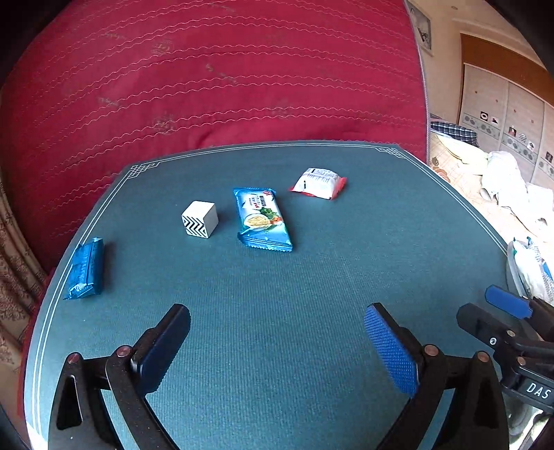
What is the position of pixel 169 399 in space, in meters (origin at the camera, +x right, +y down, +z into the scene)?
(-0.083, 0.119, 0.115)

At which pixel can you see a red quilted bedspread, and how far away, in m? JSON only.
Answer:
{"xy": [207, 69], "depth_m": 0.392}

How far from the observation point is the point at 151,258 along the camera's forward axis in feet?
0.716

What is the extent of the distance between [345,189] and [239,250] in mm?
202

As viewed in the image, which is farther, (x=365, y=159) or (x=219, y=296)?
(x=365, y=159)

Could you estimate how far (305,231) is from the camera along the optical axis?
25.3 centimetres

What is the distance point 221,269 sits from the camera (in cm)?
21.1

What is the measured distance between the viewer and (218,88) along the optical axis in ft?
1.416

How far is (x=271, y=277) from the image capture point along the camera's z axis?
0.670ft

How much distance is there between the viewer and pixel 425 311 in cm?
17.0

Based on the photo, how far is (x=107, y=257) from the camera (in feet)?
0.712

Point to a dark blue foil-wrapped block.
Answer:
[85, 269]

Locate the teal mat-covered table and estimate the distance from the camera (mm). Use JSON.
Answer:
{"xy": [312, 277], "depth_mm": 204}

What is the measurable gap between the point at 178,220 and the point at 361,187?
0.954ft

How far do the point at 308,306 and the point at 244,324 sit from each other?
0.189ft

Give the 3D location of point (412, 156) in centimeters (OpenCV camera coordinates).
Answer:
(38.1, -24.8, 48.6)

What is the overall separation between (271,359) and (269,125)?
549 millimetres

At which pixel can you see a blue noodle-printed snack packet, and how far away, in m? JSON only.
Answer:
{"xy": [262, 219], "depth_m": 0.233}

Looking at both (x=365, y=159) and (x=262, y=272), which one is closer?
(x=262, y=272)

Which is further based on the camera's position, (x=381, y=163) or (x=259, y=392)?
(x=381, y=163)

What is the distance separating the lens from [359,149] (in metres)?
0.482
